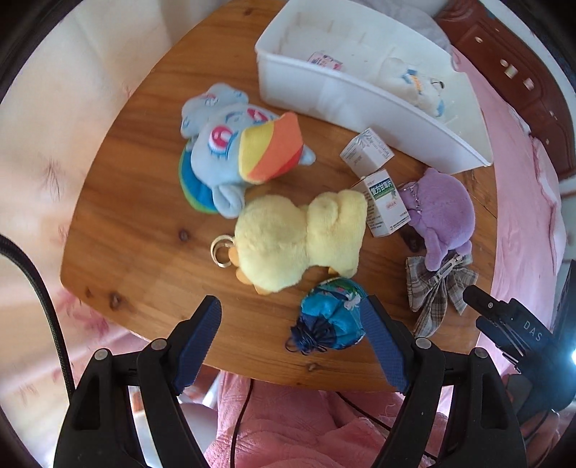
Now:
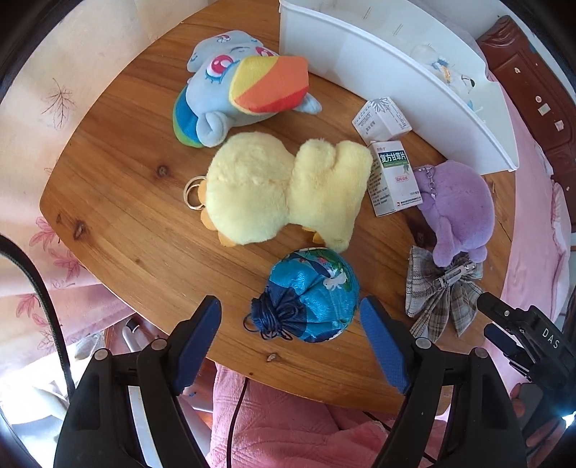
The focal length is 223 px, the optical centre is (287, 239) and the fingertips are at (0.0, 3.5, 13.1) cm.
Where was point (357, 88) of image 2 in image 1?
[339, 120]
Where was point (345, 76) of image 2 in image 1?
[327, 112]
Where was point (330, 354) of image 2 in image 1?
[357, 354]
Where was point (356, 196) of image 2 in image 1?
[359, 235]
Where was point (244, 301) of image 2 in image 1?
[283, 330]
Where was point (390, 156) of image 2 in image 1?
[378, 187]
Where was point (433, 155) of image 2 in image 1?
[414, 165]
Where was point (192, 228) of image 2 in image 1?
[227, 283]
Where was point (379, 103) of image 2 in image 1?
[363, 139]
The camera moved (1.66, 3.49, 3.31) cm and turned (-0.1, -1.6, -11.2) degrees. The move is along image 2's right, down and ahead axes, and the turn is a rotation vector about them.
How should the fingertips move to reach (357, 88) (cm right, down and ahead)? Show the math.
In image 1: (339, 120)
Lens distortion: too large to triangulate
Depth by eye ≈ 17.5 cm
Right of the camera ≈ 6.9 cm
Down from the camera ≈ -14.9 cm
From the fingertips = (right, down, depth) − fingertips = (6.9, -14.9, 17.5) − (0.0, 3.5, 13.1) = (6.9, -18.4, 4.4) cm
Between the fingers? no
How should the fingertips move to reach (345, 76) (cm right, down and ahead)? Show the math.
In image 1: (327, 112)
Lens distortion: too large to triangulate
Depth by eye ≈ 17.0 cm
Right of the camera ≈ 5.6 cm
Down from the camera ≈ -15.9 cm
From the fingertips = (right, down, depth) − fingertips = (5.6, -15.9, 17.0) − (0.0, 3.5, 13.1) = (5.6, -19.4, 3.9) cm
Between the fingers? no
